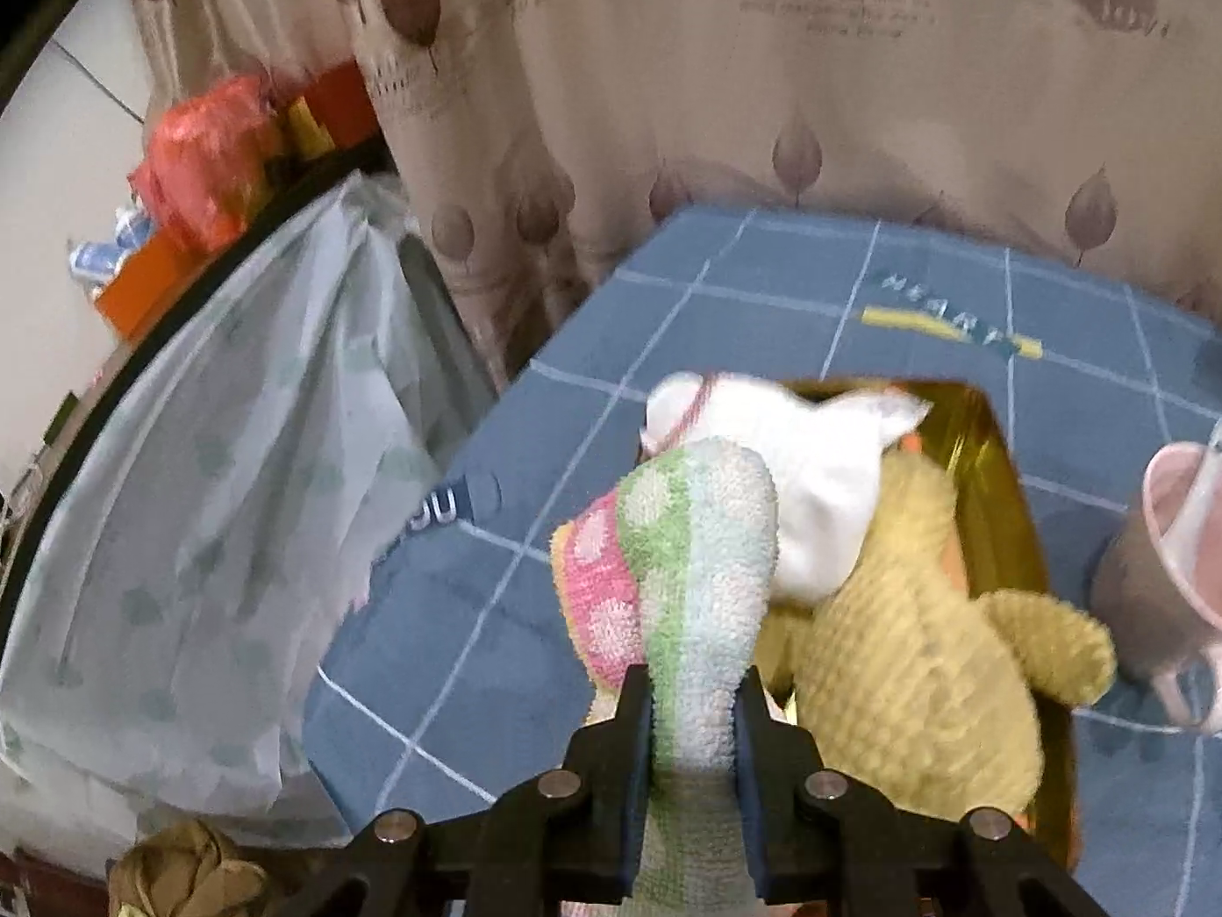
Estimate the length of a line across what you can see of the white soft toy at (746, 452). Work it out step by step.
True size ≈ 9.6 cm
Edges: (645, 405), (875, 513)
Size in the image = √((875 - 645)² + (513 - 405)²) = 254 px
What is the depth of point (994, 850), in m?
0.059
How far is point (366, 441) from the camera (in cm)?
57.9
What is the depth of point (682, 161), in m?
0.452
